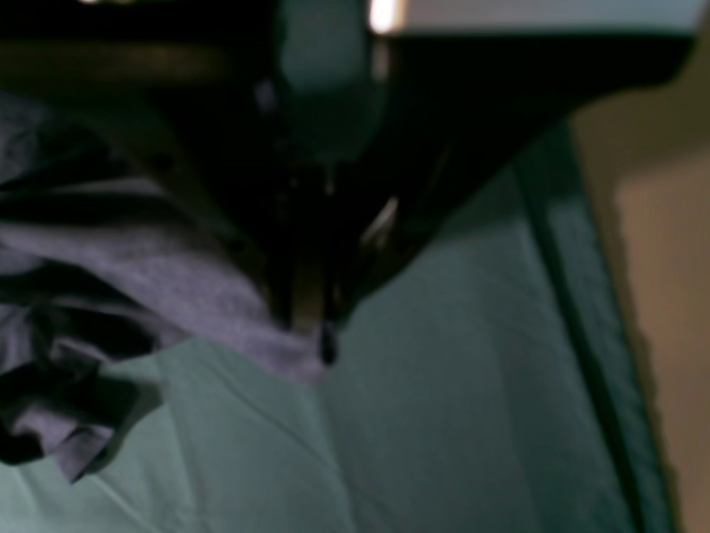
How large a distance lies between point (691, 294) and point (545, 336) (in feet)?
0.197

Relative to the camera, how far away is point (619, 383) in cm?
21.2

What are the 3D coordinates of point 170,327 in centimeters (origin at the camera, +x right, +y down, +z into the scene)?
(-15.1, 5.0, 31.3)

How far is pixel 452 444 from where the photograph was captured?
0.800ft

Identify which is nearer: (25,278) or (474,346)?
(474,346)

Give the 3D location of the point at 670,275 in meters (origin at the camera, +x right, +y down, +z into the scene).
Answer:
(0.141, 0.004, 0.201)

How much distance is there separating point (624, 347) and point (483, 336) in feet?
0.196

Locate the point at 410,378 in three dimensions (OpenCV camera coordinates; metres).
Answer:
(0.034, 0.069, 0.248)

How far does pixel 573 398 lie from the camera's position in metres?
0.220

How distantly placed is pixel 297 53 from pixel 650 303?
0.233 meters

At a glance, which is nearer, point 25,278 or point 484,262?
point 484,262

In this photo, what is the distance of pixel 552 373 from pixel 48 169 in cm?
37.1

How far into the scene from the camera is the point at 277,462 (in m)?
0.290

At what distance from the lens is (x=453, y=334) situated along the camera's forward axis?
9.29 inches

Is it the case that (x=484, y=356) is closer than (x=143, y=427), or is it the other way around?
(x=484, y=356)

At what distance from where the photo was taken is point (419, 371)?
245mm

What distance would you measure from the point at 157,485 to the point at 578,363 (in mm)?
330

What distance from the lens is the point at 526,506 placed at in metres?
0.234

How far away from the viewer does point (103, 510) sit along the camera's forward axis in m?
0.358

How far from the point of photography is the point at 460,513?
0.247 m

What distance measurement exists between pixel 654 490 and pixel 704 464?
25mm
